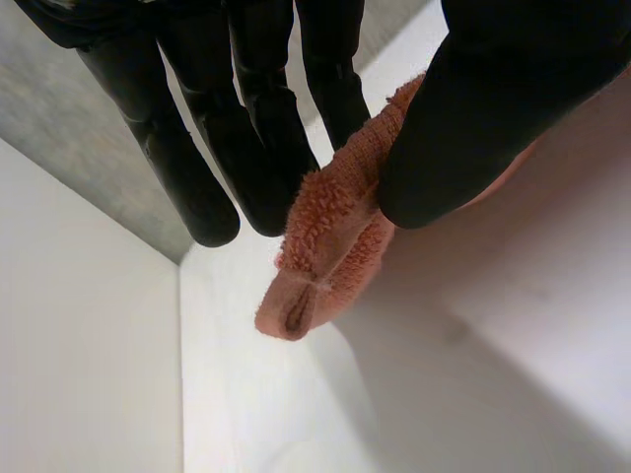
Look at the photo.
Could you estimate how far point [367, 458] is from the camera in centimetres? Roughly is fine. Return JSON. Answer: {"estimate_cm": 23}
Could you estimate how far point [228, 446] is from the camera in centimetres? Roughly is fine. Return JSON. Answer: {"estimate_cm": 33}
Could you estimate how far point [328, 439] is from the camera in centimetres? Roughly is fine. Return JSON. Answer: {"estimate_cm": 26}
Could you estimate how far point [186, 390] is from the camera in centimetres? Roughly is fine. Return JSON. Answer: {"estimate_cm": 44}
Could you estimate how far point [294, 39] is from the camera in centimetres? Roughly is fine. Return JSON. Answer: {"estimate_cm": 68}
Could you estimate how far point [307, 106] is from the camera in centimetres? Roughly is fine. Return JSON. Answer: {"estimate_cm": 73}
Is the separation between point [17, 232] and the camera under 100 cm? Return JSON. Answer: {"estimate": true}
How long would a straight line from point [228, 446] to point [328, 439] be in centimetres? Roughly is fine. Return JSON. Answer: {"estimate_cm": 11}
